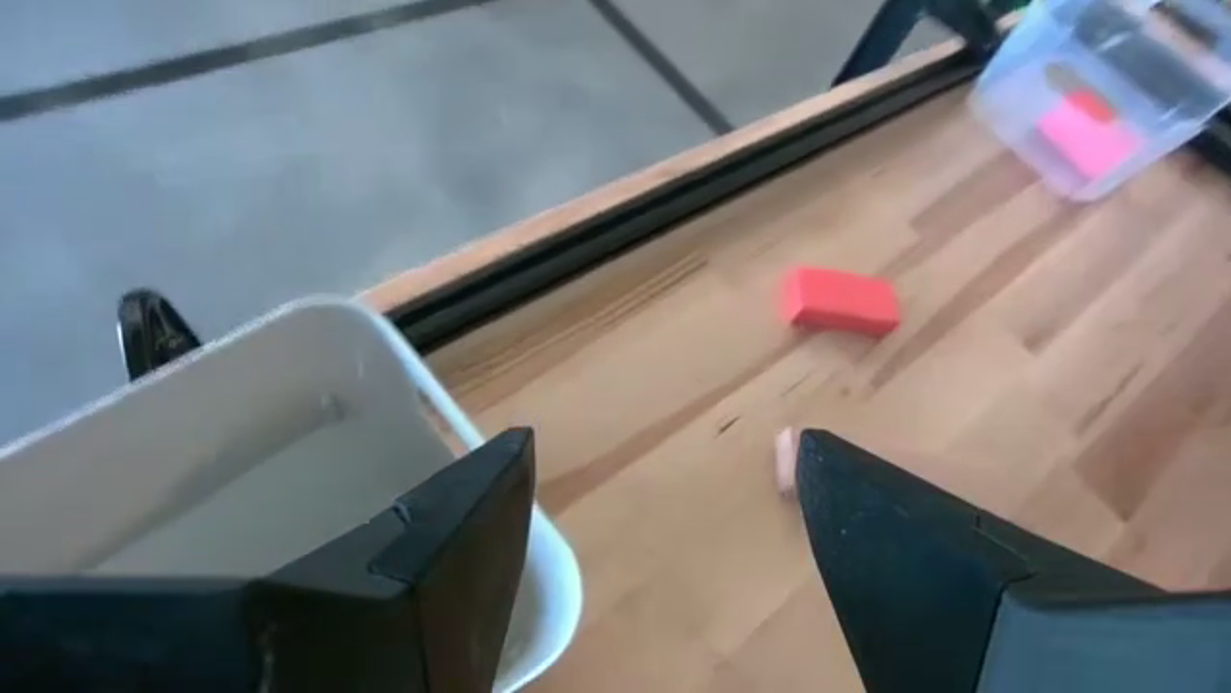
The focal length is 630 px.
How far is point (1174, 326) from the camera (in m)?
0.418
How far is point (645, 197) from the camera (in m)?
0.354
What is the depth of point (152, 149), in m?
1.281
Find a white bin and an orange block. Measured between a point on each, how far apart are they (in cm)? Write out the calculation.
White bin: at (206, 474), depth ≈ 23.7 cm
Orange block: at (835, 299), depth ≈ 34.5 cm
Difference across the image ≈ 28.9 cm
Depth difference = 34.5 - 23.7 = 10.8 cm
Straight-line distance = √(difference across the image² + depth difference²) = √(28.9² + 10.8²) = 30.9 cm
